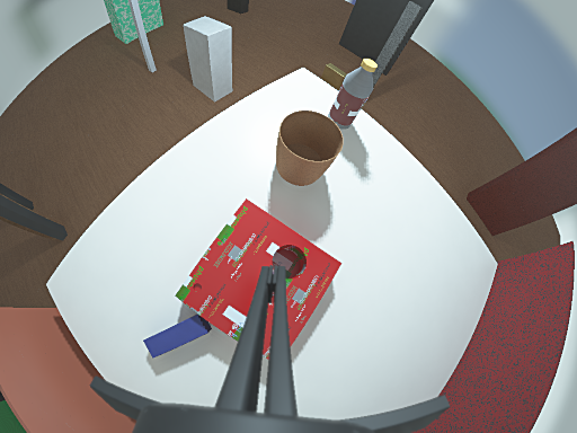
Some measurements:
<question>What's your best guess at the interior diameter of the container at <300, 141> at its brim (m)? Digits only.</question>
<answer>0.11</answer>
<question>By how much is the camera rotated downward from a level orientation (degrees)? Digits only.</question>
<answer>70</answer>
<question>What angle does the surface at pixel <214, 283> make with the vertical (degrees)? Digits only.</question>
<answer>90</answer>
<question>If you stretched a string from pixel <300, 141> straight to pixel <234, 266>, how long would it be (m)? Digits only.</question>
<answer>0.29</answer>
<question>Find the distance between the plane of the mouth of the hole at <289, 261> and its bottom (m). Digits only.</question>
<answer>0.05</answer>
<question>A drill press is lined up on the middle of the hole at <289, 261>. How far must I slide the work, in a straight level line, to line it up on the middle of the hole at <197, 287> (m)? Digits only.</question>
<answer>0.15</answer>
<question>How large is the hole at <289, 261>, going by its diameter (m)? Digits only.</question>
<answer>0.05</answer>
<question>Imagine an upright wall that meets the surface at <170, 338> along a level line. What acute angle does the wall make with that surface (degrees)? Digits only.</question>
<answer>90</answer>
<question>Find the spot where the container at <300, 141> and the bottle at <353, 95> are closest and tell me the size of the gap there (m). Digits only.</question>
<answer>0.10</answer>
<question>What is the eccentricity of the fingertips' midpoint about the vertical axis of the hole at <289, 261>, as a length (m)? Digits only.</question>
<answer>0.05</answer>
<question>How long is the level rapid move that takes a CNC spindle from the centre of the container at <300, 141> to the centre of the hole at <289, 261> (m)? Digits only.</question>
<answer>0.21</answer>
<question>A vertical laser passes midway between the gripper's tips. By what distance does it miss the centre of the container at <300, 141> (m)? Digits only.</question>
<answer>0.24</answer>
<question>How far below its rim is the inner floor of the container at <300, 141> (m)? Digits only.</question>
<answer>0.10</answer>
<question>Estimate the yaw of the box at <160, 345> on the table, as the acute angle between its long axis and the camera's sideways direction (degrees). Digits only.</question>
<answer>31</answer>
